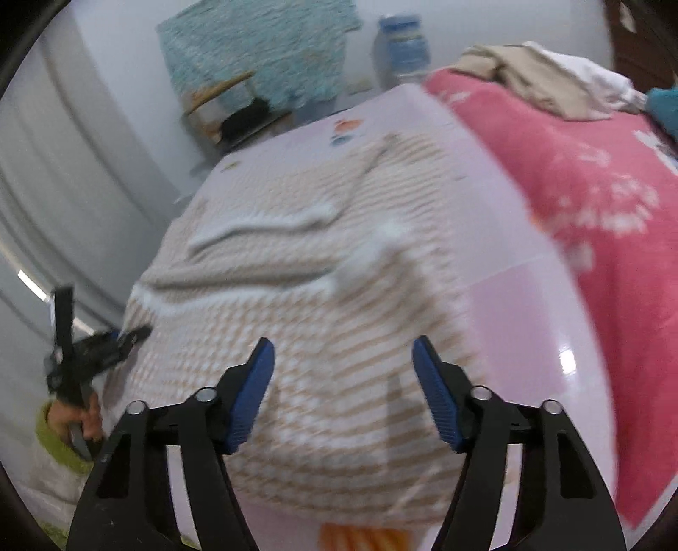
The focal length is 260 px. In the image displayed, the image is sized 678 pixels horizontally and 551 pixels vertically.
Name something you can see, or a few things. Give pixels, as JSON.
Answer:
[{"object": "red blanket", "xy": [572, 178]}]

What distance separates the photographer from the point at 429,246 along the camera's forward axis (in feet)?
0.588

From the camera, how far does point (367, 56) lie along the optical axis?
1207mm

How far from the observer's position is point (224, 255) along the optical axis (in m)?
0.259

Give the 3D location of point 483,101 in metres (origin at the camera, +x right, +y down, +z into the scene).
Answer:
(0.216, -0.281, 0.299)

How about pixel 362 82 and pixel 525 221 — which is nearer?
pixel 525 221

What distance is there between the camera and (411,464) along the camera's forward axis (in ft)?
0.363

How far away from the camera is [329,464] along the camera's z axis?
12.5 cm

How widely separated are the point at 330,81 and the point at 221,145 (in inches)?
32.79

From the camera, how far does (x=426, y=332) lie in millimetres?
149

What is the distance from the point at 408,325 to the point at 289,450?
0.361ft

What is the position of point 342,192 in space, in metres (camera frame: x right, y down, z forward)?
(-0.004, -0.084, 0.243)

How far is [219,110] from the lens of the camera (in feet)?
4.367

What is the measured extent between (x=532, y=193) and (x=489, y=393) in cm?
23.1

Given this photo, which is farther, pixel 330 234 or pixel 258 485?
pixel 330 234

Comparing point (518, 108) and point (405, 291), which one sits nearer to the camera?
point (405, 291)

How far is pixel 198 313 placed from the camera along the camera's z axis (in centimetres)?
22.0

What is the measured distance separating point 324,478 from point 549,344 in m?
0.162
